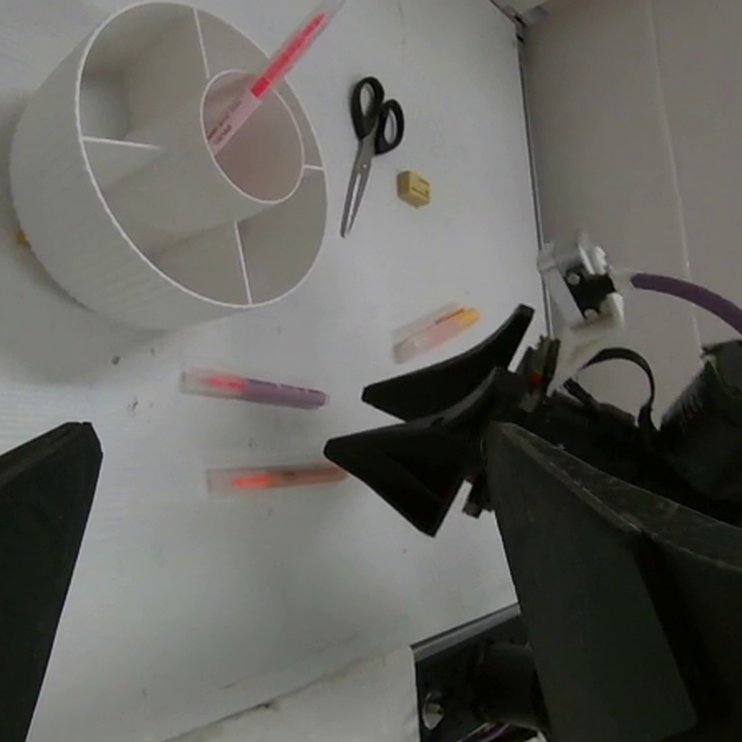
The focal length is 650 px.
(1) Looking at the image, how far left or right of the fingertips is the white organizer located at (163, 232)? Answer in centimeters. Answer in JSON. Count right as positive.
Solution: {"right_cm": -7.0}
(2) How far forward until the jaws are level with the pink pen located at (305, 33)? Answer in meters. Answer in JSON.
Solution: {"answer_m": 0.206}
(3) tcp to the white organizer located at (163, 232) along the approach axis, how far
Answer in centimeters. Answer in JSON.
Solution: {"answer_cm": 17.4}
